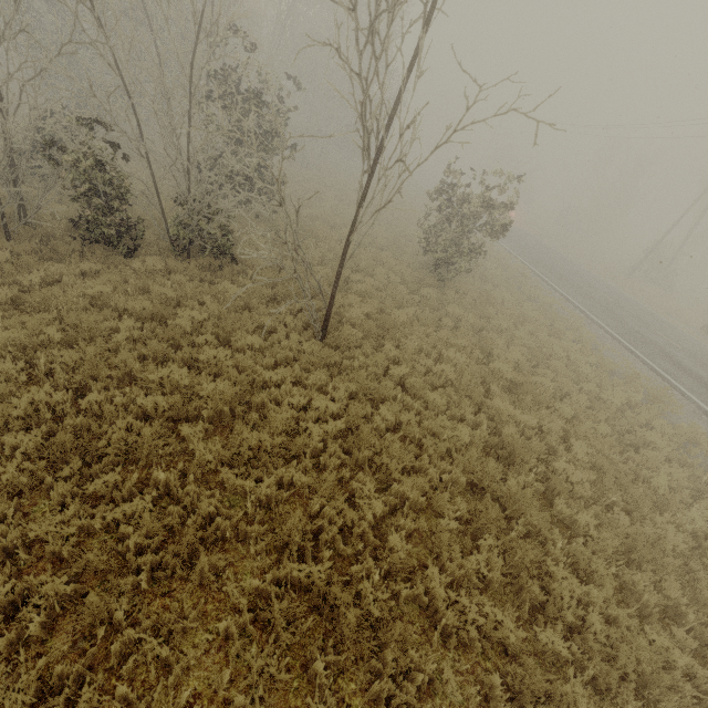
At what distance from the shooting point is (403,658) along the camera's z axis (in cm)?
429

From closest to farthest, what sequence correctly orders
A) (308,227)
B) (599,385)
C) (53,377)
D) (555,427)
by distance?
(53,377)
(555,427)
(599,385)
(308,227)

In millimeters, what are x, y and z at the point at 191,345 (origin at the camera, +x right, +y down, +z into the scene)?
(-3759, -192, 8211)

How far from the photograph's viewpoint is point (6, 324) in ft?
21.5

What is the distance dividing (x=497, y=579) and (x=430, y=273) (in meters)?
13.1

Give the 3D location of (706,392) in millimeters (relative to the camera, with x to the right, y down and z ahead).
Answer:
(13281, 1439, 13344)

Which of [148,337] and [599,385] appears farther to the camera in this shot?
[599,385]

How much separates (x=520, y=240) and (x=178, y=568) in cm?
3218

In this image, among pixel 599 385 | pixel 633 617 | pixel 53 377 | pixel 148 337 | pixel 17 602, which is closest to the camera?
pixel 17 602

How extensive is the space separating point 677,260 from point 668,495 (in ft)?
109

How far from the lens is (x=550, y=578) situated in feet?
18.4

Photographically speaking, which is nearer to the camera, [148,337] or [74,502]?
[74,502]

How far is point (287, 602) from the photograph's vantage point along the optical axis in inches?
164

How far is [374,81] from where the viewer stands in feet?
99.9

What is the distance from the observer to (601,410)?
9.80 meters

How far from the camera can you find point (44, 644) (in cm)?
372

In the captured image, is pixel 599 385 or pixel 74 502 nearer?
pixel 74 502

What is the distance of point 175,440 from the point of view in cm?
610

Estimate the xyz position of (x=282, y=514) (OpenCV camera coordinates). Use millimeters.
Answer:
(-1117, 2520, 5543)

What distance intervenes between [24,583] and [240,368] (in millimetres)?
4484

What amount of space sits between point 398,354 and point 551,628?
6292 mm

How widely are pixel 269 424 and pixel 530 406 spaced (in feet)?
23.7

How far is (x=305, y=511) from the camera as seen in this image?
5.69 meters
